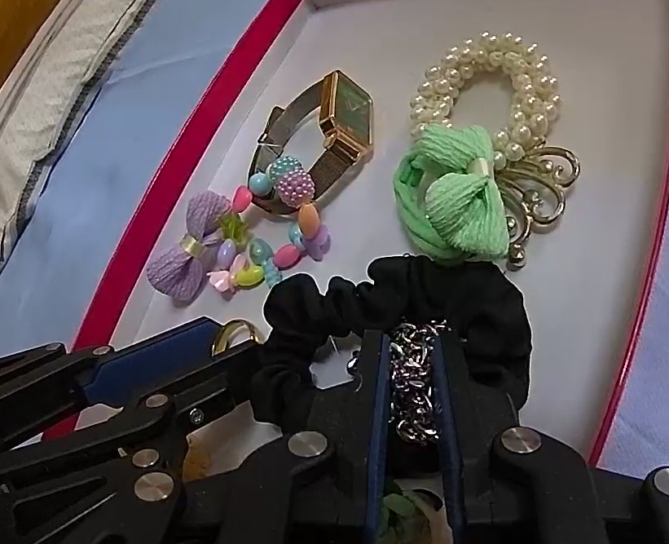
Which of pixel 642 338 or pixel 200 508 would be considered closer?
pixel 200 508

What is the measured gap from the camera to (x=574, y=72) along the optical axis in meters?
0.148

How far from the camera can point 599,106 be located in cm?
13.8

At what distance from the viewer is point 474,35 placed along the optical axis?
18.2cm

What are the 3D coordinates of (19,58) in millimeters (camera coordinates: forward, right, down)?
(694, -567, -345)

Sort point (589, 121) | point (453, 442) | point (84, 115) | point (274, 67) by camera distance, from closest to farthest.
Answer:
point (453, 442) < point (589, 121) < point (274, 67) < point (84, 115)

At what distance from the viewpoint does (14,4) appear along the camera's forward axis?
0.656m

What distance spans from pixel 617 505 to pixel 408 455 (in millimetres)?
62

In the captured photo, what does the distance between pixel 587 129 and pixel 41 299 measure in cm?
36.2

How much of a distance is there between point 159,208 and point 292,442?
0.591ft

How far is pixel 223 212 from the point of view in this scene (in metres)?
0.207

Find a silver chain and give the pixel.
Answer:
(412, 391)

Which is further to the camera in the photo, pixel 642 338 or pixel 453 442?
pixel 642 338

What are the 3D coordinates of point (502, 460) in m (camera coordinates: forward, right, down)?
(0.072, 0.025, 0.030)

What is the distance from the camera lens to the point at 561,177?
0.443ft

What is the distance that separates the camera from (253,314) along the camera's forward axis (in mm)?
193

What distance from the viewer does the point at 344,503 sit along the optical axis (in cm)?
7.1

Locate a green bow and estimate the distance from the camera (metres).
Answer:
(464, 200), 0.127 metres

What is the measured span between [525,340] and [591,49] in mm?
110
